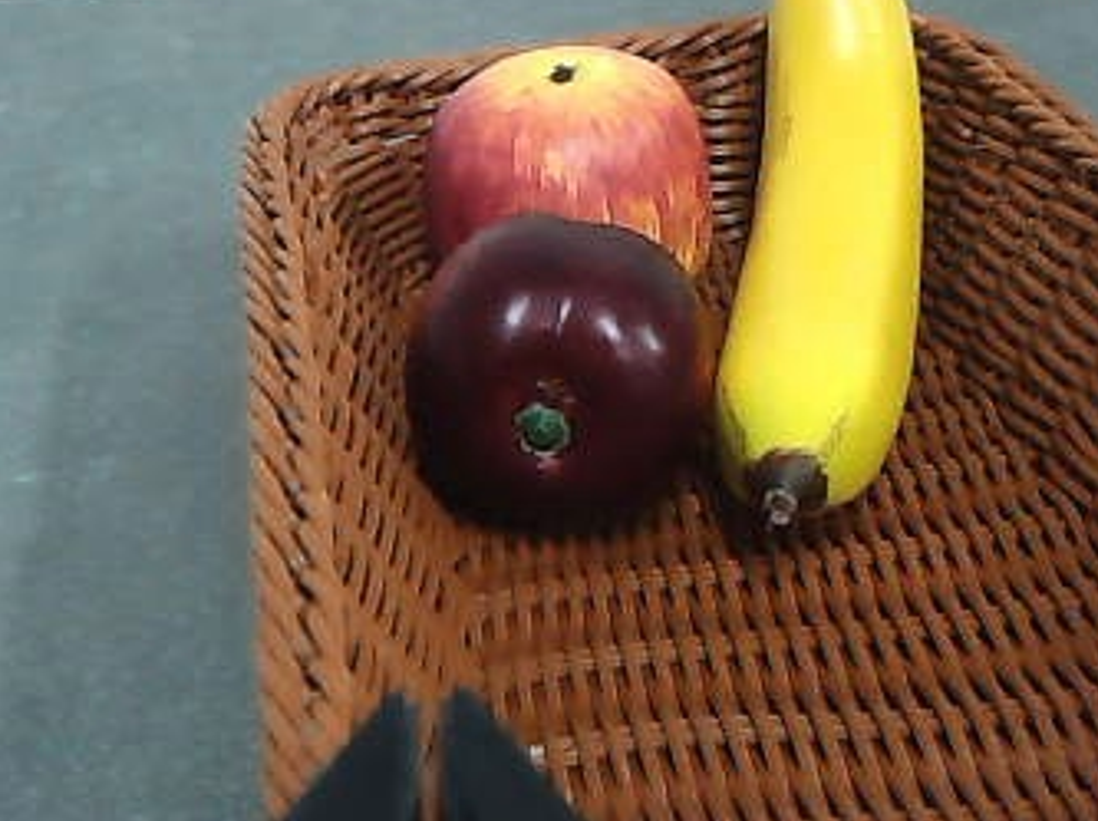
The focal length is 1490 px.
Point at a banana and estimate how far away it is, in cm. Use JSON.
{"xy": [819, 341], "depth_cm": 29.9}
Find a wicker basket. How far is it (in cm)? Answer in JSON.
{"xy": [1076, 713], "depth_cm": 26.5}
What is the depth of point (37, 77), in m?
0.603
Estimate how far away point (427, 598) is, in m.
0.282
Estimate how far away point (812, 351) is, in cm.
29.7
